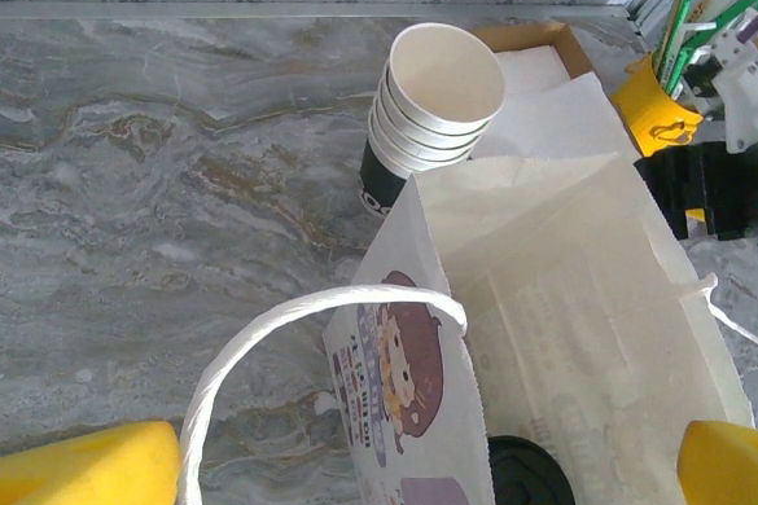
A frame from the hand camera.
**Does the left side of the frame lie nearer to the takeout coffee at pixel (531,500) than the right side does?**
no

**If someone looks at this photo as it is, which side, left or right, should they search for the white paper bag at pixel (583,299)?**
right

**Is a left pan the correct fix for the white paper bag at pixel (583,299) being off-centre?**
no

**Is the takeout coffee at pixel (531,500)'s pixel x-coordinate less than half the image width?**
no

